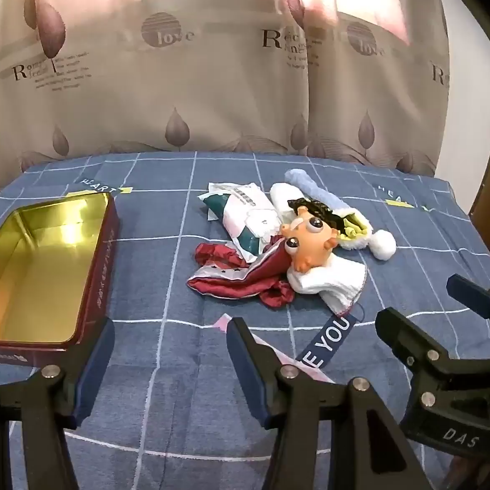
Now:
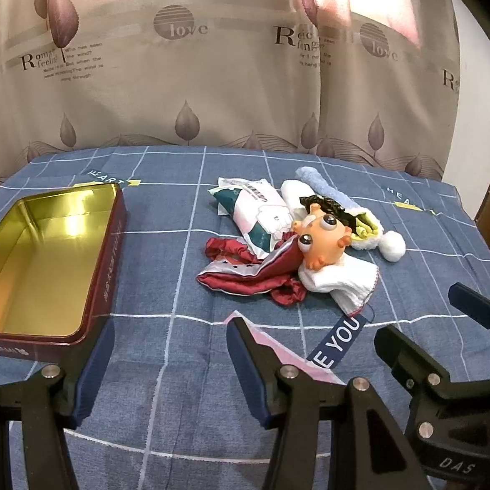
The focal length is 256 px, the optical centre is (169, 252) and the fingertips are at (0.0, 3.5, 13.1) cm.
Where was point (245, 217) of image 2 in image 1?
[234, 222]
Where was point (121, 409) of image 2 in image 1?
[115, 410]
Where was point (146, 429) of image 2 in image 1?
[140, 430]
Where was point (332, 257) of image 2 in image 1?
[319, 259]
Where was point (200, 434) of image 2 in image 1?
[192, 433]
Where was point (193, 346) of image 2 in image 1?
[184, 349]
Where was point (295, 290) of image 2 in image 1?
[283, 293]
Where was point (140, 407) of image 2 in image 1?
[133, 409]
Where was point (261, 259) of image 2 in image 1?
[250, 263]
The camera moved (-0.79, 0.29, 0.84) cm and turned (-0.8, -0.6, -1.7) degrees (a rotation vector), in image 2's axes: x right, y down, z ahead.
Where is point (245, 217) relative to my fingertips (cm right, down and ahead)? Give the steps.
Match in image 1: (234, 222)
Lens distortion: small
Without the rotation = (234, 222) rotated by (0.8, 0.6, 1.7) degrees = (238, 220)
Parallax in x = 238 - 245 = -7 px, too small to triangulate
Estimated depth ≈ 29.2 cm
Right of the camera ≈ 9.0 cm
Down from the camera ≈ -4.1 cm
Offset = (right, down, depth) - fingertips = (9.0, -4.1, 29.2) - (0.0, 3.5, 13.1) = (9.0, -7.6, 16.1) cm
Between the fingers? no
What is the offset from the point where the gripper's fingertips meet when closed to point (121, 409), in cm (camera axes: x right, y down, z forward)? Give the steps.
Match in image 1: (115, 410)
Lens distortion: too large to triangulate
Estimated depth ≈ 16.5 cm
Right of the camera ≈ -3.6 cm
Down from the camera ≈ 11.8 cm
Offset = (right, down, depth) - fingertips = (-3.6, 11.8, 16.5) - (0.0, 3.5, 13.1) = (-3.6, 8.3, 3.4) cm
Between the fingers? no
